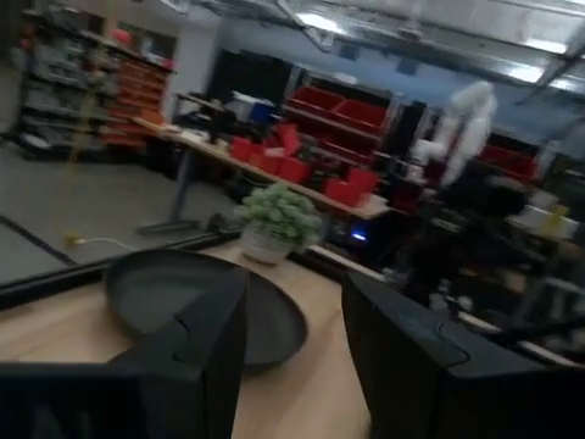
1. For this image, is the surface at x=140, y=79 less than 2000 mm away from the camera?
nope
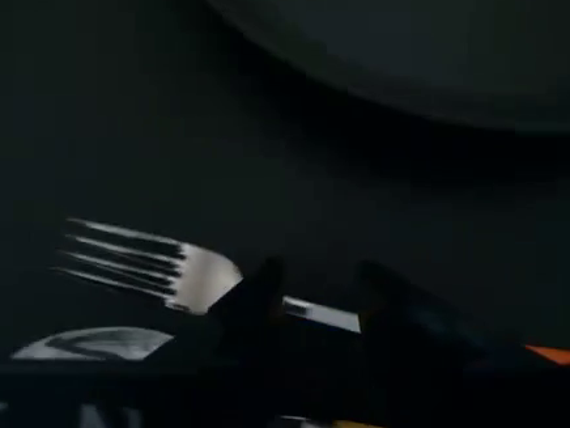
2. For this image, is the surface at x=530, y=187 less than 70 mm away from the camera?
nope
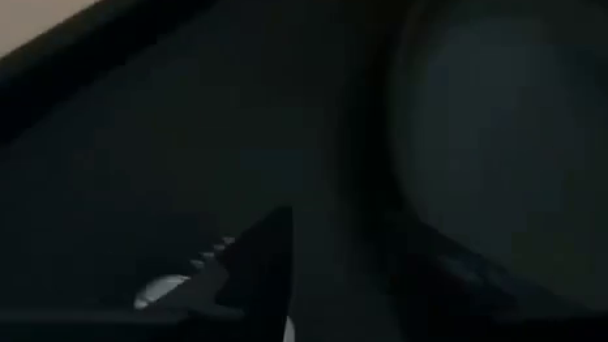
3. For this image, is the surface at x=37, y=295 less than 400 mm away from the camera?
yep
